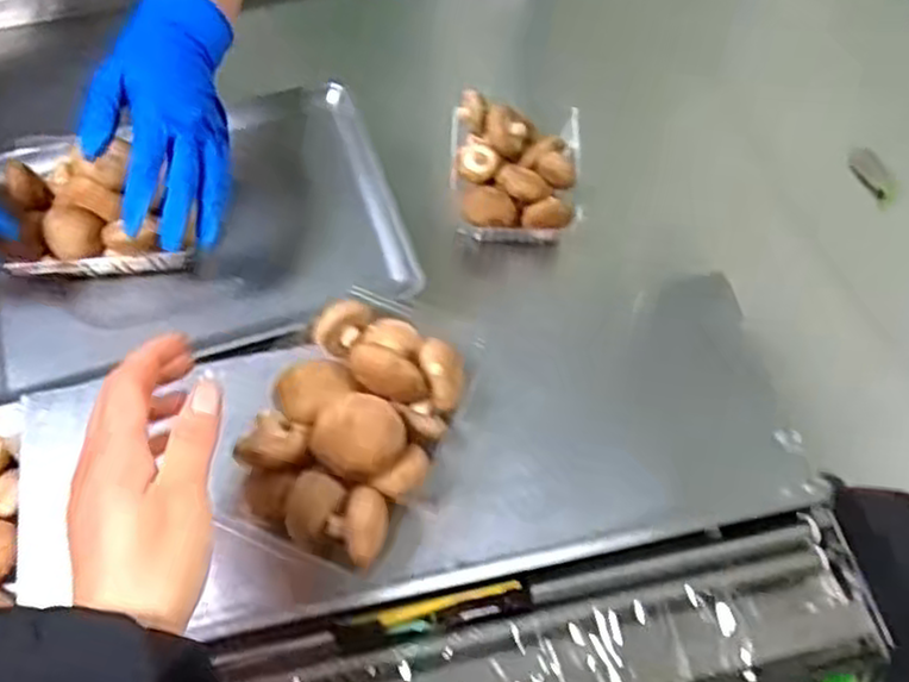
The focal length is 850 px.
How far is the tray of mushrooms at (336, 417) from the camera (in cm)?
51.1
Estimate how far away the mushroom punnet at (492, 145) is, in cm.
83.2
